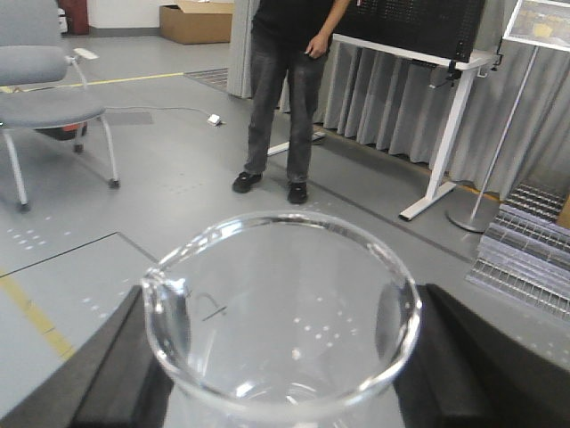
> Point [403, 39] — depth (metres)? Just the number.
2.17
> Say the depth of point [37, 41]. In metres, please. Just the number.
2.23
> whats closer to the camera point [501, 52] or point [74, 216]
point [74, 216]
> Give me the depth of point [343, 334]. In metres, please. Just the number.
0.12
